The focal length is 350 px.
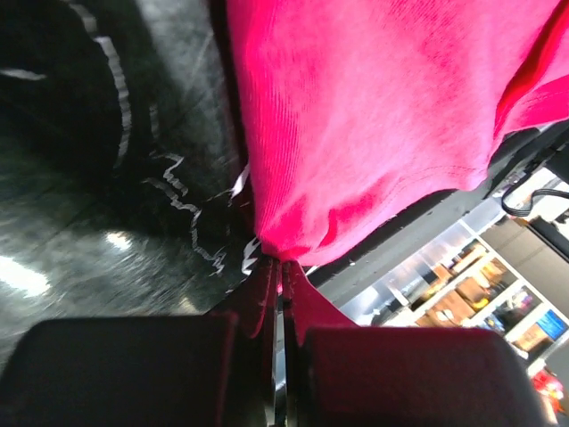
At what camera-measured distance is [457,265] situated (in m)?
3.87

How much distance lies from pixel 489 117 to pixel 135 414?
0.480 ft

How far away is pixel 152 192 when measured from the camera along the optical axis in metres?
0.08

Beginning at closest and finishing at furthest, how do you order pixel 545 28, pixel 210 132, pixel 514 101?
pixel 210 132 < pixel 545 28 < pixel 514 101

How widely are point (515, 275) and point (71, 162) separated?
4.54m

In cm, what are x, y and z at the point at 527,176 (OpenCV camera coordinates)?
(25.1, -3.9, 35.5)

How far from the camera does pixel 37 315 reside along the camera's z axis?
8.9 cm

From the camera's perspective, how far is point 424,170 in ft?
0.51

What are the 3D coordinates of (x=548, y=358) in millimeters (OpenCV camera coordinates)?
(2585, 1422, 3342)

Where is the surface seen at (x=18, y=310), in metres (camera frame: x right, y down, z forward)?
(-0.065, 0.024, 0.084)

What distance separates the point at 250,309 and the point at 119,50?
2.36 inches

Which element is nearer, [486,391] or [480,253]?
[486,391]

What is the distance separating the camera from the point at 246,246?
13.4 centimetres

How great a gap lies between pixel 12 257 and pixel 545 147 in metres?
0.43

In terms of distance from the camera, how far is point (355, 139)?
4.38 inches

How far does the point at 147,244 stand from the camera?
9.6cm

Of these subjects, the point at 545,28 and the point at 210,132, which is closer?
the point at 210,132

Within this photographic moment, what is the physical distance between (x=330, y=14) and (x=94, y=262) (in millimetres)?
79

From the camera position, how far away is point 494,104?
0.13 m

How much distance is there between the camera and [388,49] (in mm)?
86

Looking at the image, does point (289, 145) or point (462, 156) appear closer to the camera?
point (289, 145)

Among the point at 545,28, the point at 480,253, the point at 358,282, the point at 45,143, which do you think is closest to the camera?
the point at 45,143

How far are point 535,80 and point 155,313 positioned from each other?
175 millimetres
